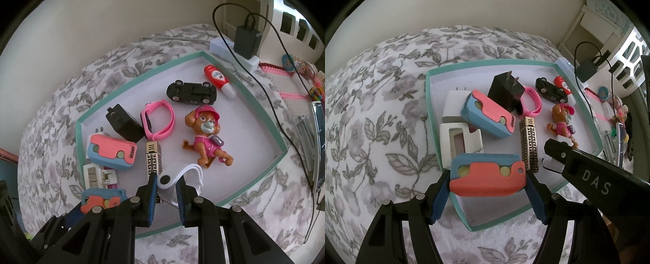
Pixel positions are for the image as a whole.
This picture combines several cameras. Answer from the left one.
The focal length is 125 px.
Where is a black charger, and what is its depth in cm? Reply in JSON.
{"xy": [123, 123], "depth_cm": 14.4}
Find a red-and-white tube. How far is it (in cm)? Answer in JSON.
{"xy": [218, 80], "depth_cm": 16.9}
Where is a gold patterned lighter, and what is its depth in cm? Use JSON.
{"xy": [153, 158], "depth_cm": 15.3}
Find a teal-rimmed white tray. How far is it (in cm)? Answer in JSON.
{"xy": [78, 140], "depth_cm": 19.2}
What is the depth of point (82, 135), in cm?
20.7
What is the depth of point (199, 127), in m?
0.142
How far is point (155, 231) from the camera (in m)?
0.129
